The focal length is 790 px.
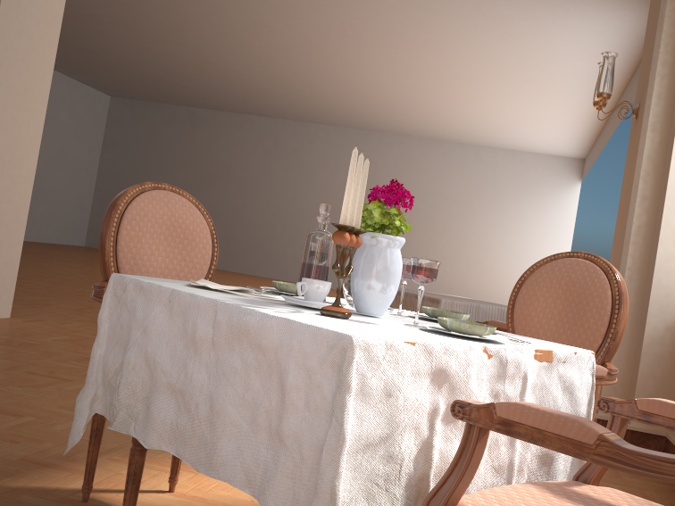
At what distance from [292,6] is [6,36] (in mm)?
5934

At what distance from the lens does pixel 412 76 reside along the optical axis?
43.4ft

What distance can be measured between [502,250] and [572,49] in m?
8.81

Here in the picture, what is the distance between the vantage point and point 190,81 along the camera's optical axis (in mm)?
17078

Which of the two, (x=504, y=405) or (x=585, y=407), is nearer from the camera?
(x=504, y=405)

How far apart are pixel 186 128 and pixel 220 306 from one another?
64.7 feet

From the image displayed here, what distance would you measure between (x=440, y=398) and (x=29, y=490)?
1456mm

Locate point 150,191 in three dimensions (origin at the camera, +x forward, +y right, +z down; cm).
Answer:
(239, -56, -18)

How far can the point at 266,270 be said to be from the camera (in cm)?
1992

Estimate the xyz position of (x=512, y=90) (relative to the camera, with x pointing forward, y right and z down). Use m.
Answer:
(13.03, 2.91, -2.71)

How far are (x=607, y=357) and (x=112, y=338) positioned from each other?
4.48 feet

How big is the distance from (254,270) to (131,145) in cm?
472

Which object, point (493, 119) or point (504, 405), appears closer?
point (504, 405)

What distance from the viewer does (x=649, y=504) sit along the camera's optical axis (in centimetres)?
145

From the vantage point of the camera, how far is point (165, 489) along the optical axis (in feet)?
8.13

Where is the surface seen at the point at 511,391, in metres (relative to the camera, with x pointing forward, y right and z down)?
(1.51, 0.33, 0.27)

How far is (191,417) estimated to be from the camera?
148 cm

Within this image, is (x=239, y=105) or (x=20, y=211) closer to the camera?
(x=20, y=211)

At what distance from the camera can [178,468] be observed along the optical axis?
8.04ft

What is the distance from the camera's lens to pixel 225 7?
11.2m

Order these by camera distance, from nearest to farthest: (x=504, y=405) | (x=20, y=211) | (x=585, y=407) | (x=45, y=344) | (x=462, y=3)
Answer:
(x=504, y=405), (x=585, y=407), (x=45, y=344), (x=20, y=211), (x=462, y=3)

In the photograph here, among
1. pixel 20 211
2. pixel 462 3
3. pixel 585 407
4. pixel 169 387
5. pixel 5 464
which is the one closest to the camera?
pixel 169 387

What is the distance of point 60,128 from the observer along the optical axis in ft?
62.7
